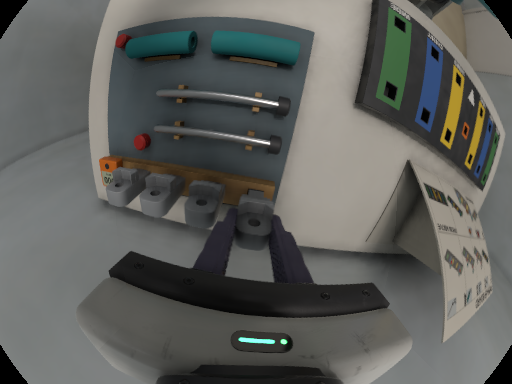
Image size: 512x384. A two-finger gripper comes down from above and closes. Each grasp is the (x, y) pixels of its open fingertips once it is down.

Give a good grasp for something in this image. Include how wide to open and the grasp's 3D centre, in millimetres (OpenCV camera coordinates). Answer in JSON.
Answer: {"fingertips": [[218, 108], [222, 83]], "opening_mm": 34, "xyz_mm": [-46, -122, 204]}

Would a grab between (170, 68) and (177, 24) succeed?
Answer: Yes

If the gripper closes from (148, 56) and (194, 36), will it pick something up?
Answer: No

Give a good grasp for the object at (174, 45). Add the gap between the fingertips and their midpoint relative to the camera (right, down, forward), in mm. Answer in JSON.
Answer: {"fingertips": [[160, 63], [166, 31]], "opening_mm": 51, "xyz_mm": [-127, -198, 165]}

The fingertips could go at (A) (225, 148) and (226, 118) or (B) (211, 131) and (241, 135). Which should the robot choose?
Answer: A

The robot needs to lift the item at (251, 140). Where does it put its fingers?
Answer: [[214, 145], [217, 120]]

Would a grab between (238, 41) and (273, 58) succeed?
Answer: No

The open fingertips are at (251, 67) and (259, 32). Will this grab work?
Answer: Yes

